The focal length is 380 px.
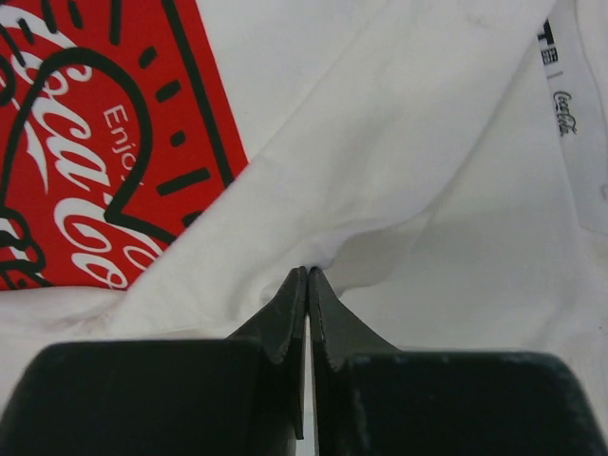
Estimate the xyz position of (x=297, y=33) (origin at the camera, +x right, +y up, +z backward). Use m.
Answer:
(-0.006, 0.083, -0.154)

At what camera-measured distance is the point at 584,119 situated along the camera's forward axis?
0.437ft

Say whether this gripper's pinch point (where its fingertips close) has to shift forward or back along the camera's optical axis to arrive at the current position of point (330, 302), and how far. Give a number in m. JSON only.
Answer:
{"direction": "back", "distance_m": 0.043}

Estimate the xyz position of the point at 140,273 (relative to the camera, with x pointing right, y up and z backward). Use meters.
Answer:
(-0.100, -0.023, -0.217)

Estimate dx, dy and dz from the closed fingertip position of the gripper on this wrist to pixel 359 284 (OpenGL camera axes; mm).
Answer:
(24, -6, -28)

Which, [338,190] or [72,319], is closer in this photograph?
[338,190]

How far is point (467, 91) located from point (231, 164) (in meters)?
0.108

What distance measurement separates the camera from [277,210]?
0.176m

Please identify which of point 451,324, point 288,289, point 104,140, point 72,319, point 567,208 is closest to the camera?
point 288,289

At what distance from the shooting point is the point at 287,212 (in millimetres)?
174

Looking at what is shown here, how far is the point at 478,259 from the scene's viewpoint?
0.159 meters

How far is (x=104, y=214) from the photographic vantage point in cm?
21.2

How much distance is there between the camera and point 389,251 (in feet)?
0.551

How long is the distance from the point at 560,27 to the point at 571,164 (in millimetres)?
48

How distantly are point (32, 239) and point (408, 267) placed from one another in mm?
233

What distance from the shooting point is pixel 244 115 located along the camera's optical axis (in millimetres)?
171

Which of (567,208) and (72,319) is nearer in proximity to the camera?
(567,208)

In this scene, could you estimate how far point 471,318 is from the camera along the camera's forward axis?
0.166 m

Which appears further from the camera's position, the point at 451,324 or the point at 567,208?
the point at 451,324

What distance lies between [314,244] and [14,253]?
213 millimetres

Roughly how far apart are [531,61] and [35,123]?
248mm

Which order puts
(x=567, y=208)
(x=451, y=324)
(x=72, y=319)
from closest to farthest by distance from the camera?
(x=567, y=208) → (x=451, y=324) → (x=72, y=319)

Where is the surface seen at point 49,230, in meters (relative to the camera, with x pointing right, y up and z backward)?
(-0.163, 0.002, -0.230)

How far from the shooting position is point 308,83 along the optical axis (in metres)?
0.159

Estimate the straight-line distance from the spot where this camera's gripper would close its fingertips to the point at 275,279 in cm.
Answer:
4.1

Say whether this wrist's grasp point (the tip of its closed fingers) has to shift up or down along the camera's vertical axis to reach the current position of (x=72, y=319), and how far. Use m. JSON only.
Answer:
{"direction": "down", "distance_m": 0.038}

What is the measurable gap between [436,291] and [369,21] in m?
0.116
